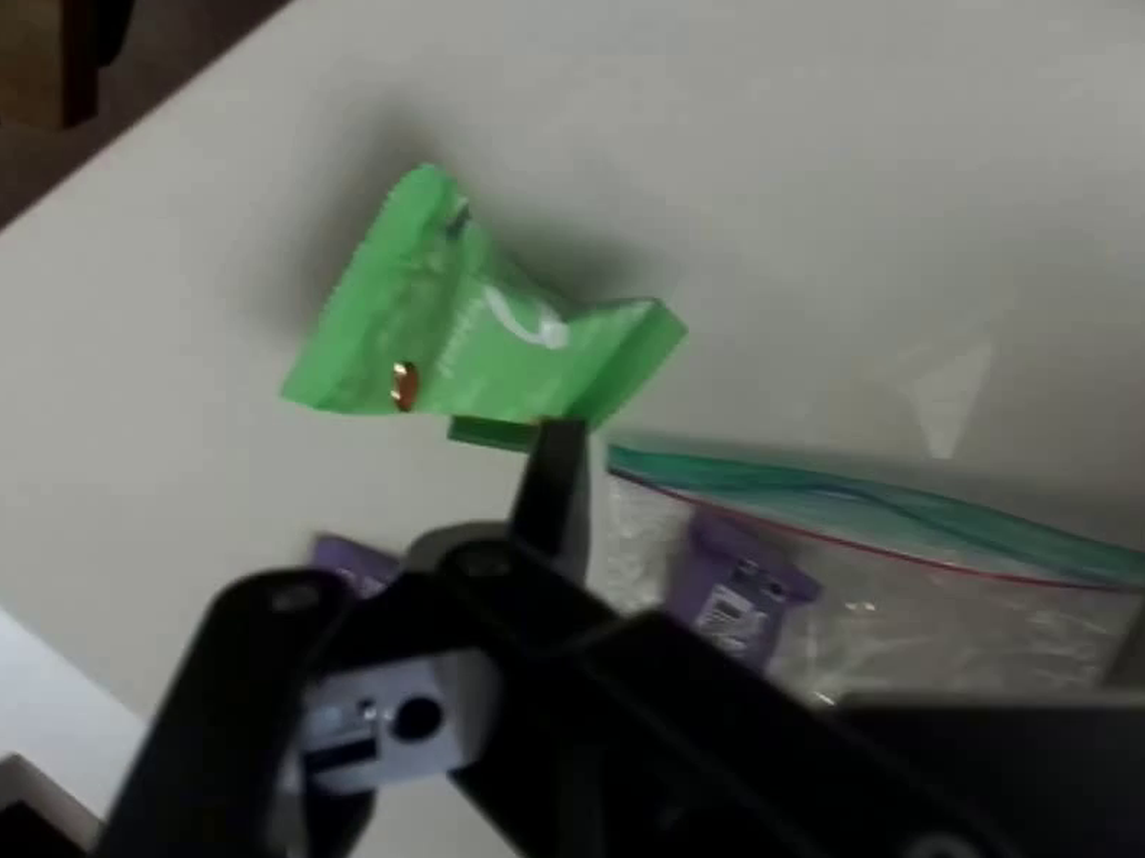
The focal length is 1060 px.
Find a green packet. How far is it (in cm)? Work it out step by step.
Pixel: (478, 321)
Opposite edges: (343, 270), (599, 427)
Size in the image = sqrt((599 - 343)^2 + (427 - 270)^2) = 300 px
Physical size ≈ 8.7 cm
Depth = focal length * physical size / size in the image = 1060 * 8.7 / 300 = 30.7 cm
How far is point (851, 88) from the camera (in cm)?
30.0
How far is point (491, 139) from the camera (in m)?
0.31
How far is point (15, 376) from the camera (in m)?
0.35
